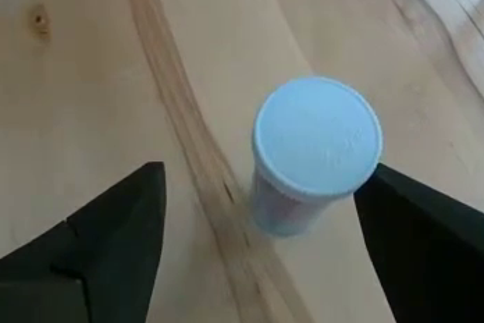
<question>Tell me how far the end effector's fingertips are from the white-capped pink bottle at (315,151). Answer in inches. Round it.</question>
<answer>1</answer>
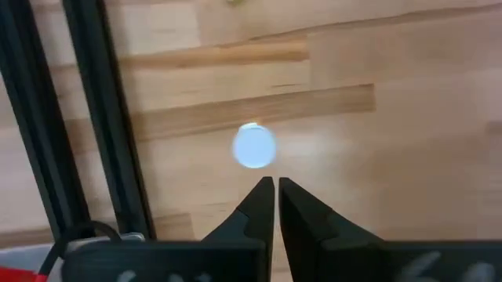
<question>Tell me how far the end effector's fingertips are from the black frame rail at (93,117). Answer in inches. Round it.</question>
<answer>6</answer>
